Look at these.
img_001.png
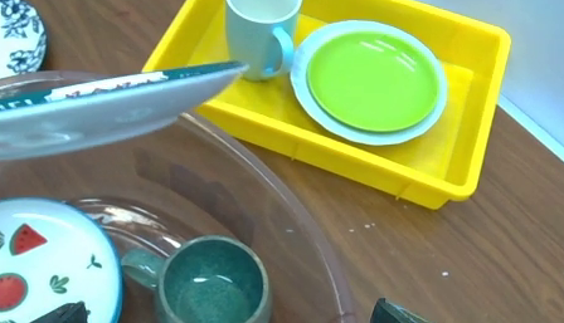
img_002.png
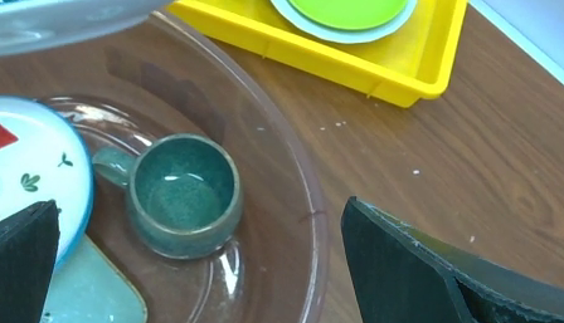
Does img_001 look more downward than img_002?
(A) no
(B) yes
(A)

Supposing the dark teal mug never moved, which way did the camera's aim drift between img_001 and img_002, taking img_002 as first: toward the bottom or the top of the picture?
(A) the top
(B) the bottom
(A)

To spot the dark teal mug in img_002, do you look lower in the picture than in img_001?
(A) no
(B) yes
(A)

